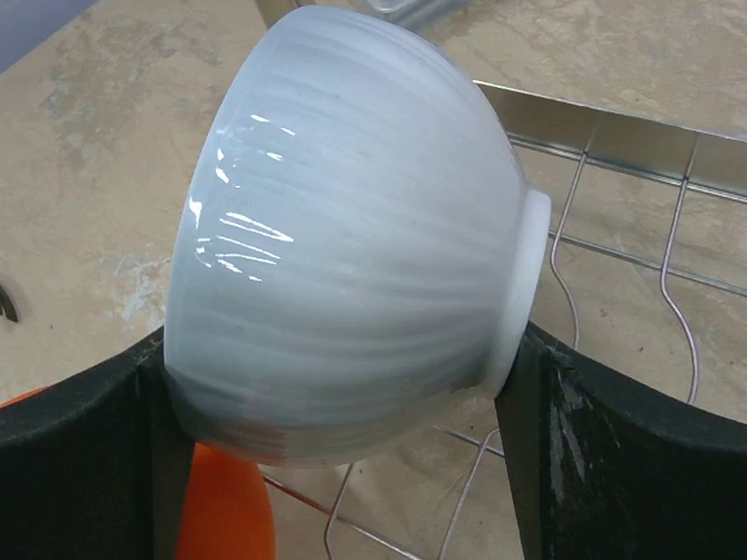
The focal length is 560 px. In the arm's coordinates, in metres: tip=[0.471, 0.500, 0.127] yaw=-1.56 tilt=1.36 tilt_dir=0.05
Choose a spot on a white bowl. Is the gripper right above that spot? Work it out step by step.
White bowl: at (358, 251)
Spot straight below the gripper: (349, 318)
Error right in the picture: about 0.014 m
Error up in the picture: about -0.012 m, after correcting for the viewing angle (in raw pixels, the point is above the landing spot)
Picture right, in the arm's axes = (cos(yaw), sin(yaw)) = (cos(-1.56), sin(-1.56)) = (0.011, -1.000)
Picture up, in the arm's axes = (-sin(yaw), cos(yaw)) = (1.000, 0.011)
Move = error right * picture right + error up * picture up = 0.014 * (0.011, -1.000) + (-0.012) * (1.000, 0.011) = (-0.012, -0.014) m
New position = tip + move = (0.471, 0.500) + (-0.012, -0.014) = (0.459, 0.486) m
Distance to move = sqrt((-0.012)^2 + (-0.014)^2) = 0.018 m
Lined up (within 0.02 m)? 0.018 < 0.02, so yes
